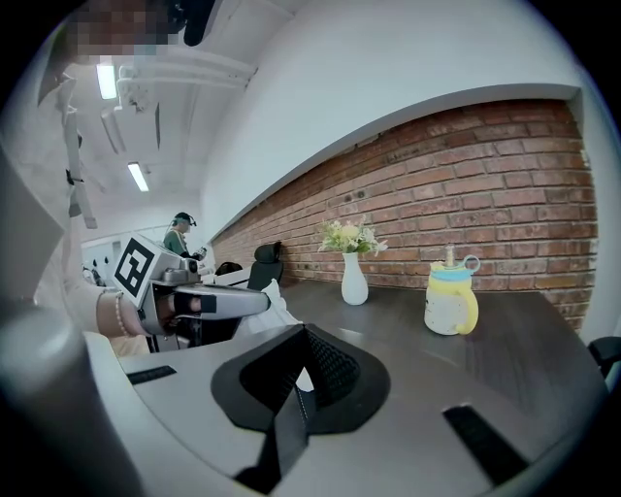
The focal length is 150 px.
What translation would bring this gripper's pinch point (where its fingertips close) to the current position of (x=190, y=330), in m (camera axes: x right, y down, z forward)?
(-0.143, 0.046, 0.033)

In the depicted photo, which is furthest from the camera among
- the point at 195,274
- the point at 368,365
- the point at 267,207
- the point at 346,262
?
the point at 267,207

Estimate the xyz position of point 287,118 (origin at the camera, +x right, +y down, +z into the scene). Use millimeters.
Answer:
(-134, -784, 680)

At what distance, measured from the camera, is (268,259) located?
1074 mm

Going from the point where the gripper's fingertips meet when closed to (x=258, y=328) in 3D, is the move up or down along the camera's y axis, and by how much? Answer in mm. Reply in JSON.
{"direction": "down", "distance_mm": 36}

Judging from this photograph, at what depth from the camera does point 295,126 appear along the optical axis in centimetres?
65.4

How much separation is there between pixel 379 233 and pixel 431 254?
0.759 ft

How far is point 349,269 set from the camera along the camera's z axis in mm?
534

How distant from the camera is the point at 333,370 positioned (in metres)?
0.074

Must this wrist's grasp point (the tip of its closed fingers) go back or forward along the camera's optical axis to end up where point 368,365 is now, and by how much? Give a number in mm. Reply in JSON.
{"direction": "back", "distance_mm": 51}

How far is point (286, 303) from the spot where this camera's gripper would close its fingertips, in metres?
0.587

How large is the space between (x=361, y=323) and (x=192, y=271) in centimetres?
44.4

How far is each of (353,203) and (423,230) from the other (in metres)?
0.334

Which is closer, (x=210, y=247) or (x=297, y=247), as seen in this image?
(x=297, y=247)

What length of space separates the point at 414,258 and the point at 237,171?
160.6cm

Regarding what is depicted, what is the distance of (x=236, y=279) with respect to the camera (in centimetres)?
122.5

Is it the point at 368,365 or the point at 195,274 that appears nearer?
the point at 368,365

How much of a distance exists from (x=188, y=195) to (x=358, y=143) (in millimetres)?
4257

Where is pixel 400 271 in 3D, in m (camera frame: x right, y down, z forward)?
(0.389, 0.084, 0.571)

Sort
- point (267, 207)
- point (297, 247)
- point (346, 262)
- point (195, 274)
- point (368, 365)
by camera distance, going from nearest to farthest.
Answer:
point (368, 365), point (195, 274), point (346, 262), point (297, 247), point (267, 207)

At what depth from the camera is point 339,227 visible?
0.515 m

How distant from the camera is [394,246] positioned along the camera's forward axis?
573mm

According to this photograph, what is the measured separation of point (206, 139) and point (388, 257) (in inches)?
117.44

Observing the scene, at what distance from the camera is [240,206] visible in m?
1.295

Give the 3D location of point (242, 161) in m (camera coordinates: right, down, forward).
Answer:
(-0.633, -0.838, 1.155)

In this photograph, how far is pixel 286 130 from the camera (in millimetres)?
704

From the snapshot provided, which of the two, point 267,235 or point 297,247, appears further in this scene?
point 267,235
